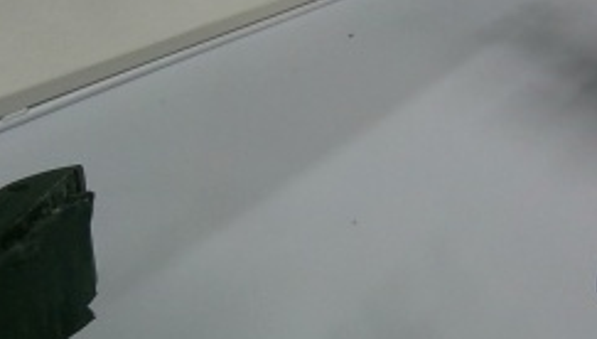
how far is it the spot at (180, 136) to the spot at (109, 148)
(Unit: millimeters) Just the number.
29

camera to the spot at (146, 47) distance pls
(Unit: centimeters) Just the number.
23.5

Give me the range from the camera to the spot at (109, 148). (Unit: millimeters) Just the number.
206

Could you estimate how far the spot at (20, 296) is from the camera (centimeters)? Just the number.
6.8

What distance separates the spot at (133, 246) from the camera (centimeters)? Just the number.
17.9

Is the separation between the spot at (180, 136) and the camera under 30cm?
Yes.

